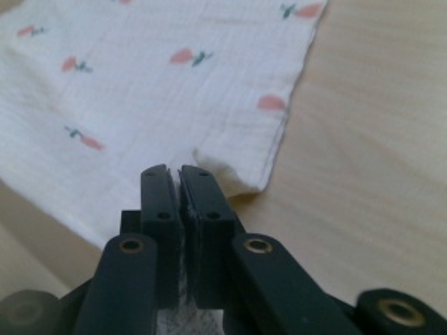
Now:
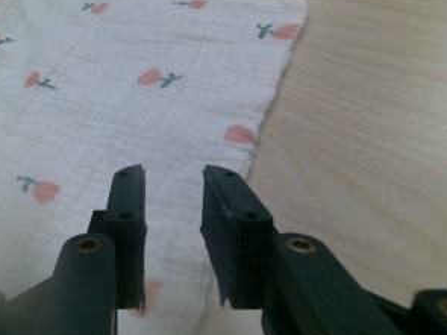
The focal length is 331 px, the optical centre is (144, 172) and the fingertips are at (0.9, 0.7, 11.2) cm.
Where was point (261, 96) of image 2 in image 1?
[290, 69]
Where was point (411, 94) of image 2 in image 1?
[438, 67]
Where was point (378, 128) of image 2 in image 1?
[406, 98]
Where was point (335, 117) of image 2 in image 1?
[363, 87]
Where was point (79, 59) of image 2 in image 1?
[112, 44]
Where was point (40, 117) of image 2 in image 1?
[79, 97]
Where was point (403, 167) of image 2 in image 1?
[433, 133]
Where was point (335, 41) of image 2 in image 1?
[358, 19]
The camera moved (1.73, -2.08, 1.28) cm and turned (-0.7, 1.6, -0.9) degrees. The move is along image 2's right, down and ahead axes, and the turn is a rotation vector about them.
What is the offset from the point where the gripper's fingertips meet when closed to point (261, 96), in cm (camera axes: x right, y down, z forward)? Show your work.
Same point in image 1: (290, 69)
Lens distortion: small
With the camera's turn undone = (290, 69) rotated by (0.7, -1.6, 0.9) degrees = (281, 68)
Disparity in y = 68 - 96 = -28 px
Pixels from centre = 68 - 172 = -104 px
Depth = (focal length * move down - pixels from centre * move ahead) / disparity = (331 * (-2.08) - (-104) * 1.28) / (-28) = (-688.48 - (-133.12)) / (-28) = -555.36 / (-28) = 19.8 cm
Right of the camera = (x - centre x) * depth / focal length = (261 - 144) * 19.8 / 331 = 7.0 cm
Down from the camera = (y - centre y) * depth / focal length = (96 - 172) * 19.8 / 331 = -4.5 cm
Offset = (right, down, depth) - fingertips = (7.0, -4.5, 19.8) - (0.9, 0.7, 11.2) = (6.1, -5.2, 8.6) cm
Between the fingers? no
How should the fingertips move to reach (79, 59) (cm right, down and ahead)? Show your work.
Same point in image 1: (112, 44)
Lens distortion: small
With the camera's turn undone = (112, 44) rotated by (0.7, -1.6, 0.9) degrees = (105, 38)
Disparity in x = 105 - 79 = 26 px
Pixels from centre = 105 - 144 = -39 px
Depth = (focal length * move right - pixels from centre * move ahead) / disparity = (331 * 1.73 - (-39) * 1.28) / 26 = (572.63 - (-49.92)) / 26 = 622.55 / 26 = 23.9 cm
Right of the camera = (x - centre x) * depth / focal length = (79 - 144) * 23.9 / 331 = -4.7 cm
Down from the camera = (y - centre y) * depth / focal length = (59 - 172) * 23.9 / 331 = -8.2 cm
Offset = (right, down, depth) - fingertips = (-4.7, -8.2, 23.9) - (0.9, 0.7, 11.2) = (-5.6, -8.9, 12.7) cm
Between the fingers? no
